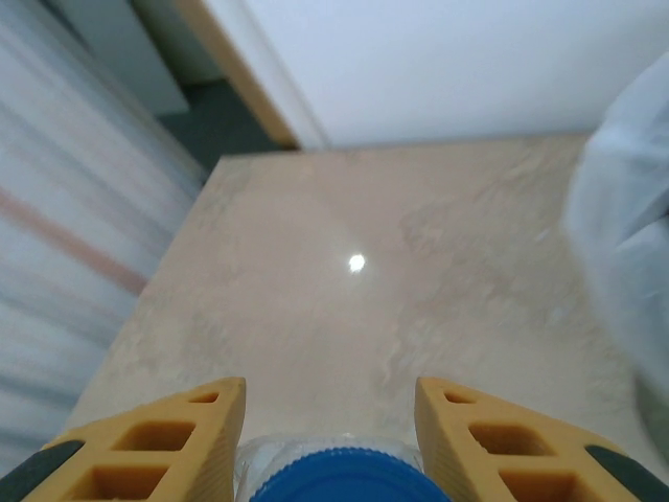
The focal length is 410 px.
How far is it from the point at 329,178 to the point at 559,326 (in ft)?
1.33

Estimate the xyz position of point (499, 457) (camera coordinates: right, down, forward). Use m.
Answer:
(0.025, 0.031, 0.060)

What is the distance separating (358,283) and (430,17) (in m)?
0.33

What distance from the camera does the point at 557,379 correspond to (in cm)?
38.2

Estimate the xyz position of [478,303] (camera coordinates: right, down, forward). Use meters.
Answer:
(0.162, 0.061, 0.454)

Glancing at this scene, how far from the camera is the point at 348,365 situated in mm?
482

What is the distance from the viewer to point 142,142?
0.78 metres

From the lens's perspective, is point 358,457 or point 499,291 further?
point 499,291

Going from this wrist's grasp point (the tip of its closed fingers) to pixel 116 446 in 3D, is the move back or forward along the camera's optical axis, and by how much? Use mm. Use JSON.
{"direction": "back", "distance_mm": 30}

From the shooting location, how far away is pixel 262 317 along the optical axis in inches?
22.85

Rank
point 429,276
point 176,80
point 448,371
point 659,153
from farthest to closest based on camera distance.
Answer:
point 176,80, point 429,276, point 448,371, point 659,153

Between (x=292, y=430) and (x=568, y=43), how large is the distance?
1.740ft

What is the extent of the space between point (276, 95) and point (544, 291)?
50.6 cm

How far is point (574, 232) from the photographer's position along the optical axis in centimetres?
18.3

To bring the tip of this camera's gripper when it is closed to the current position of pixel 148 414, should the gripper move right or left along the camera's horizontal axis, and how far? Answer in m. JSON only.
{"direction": "left", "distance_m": 0.033}

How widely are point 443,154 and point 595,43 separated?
0.708 ft

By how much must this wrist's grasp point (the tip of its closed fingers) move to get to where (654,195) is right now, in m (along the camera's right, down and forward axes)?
(0.131, -0.056, 0.073)

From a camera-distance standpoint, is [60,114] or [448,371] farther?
[60,114]

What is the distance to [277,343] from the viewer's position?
0.54 meters

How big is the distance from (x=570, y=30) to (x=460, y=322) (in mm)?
334

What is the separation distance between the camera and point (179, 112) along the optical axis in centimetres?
304.9

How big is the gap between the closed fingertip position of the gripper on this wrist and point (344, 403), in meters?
0.39

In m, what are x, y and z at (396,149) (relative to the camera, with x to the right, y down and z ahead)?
(0.101, -0.156, 0.645)

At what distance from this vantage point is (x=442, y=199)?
553 millimetres

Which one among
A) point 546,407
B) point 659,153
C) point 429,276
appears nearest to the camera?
point 659,153

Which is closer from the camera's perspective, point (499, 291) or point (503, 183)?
point (499, 291)

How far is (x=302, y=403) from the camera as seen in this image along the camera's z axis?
0.48 metres
